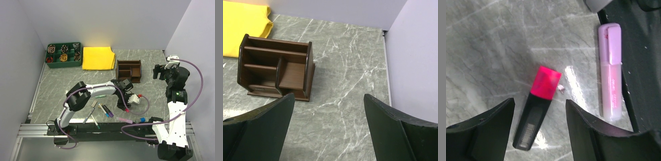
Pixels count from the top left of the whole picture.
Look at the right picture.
Along the approach direction, how far is the pale pink highlighter at 610,77 past the fingertips in inches? Number only. 1.2
Along the approach direction, how far is the pink cap at 545,83 past the fingertips in inches? Number only. 0.7
how far is the pale pink highlighter at 610,77 off the gripper centerline, left or right in inches? right 3.2
